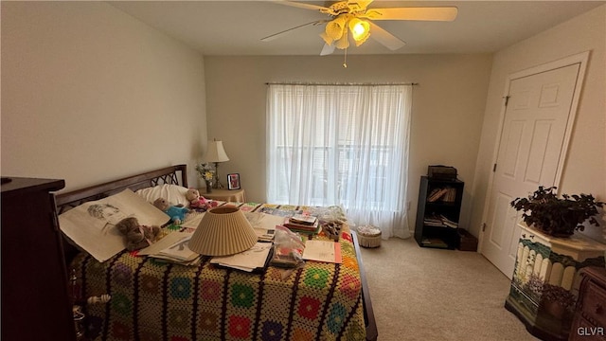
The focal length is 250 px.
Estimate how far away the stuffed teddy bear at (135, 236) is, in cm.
168.8
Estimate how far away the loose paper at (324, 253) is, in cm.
170.7
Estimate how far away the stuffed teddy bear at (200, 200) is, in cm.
250.2
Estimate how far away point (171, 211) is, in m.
2.154
